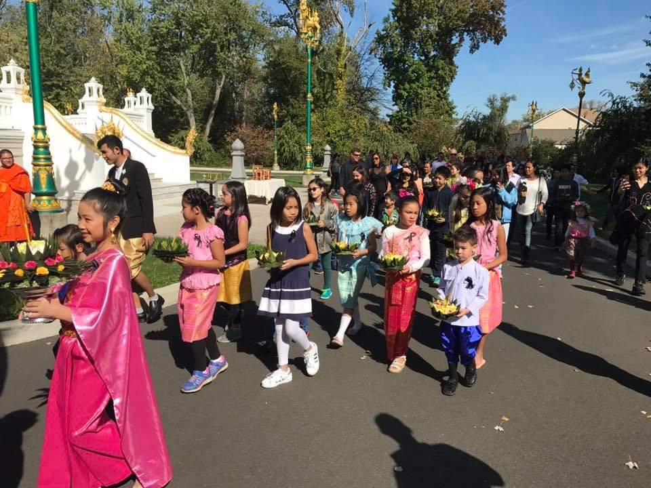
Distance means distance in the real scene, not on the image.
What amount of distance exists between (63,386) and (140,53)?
43678mm

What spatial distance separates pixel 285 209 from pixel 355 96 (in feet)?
168

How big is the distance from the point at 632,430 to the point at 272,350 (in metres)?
3.36

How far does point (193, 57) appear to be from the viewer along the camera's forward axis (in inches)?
1676

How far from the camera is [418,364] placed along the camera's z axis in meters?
5.11

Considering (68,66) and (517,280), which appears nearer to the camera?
(517,280)

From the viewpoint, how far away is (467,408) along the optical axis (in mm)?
4207

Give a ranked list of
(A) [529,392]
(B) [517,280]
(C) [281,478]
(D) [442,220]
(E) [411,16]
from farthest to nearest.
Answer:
(E) [411,16]
(B) [517,280]
(D) [442,220]
(A) [529,392]
(C) [281,478]

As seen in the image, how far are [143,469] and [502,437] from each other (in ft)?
8.45

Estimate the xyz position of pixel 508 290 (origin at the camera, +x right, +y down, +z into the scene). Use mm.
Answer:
(3011, 765, 8117)

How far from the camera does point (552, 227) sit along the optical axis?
15164mm

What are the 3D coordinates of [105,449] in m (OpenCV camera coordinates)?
(-1.23, 1.15, 2.75)

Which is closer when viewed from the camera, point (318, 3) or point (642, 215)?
point (642, 215)

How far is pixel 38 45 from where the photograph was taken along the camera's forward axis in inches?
341

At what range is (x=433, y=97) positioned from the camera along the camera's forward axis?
46.1 metres

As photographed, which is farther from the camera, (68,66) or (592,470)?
(68,66)

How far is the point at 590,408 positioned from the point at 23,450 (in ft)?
14.7

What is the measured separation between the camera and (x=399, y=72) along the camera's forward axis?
46.7 meters

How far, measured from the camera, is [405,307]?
4.84 m

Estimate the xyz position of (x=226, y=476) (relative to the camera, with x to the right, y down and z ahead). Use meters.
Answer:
(-0.65, 1.53, 3.23)

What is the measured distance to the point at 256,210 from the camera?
16.7 m

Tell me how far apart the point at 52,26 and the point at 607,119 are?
50411 millimetres

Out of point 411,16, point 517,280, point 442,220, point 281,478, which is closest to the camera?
point 281,478
